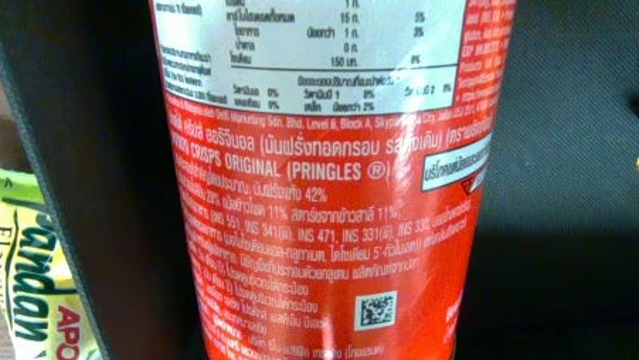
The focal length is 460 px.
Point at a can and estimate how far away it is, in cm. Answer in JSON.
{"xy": [332, 81], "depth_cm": 7.0}
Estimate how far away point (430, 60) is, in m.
0.072
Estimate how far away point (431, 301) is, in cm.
9.5
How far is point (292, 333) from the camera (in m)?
0.090
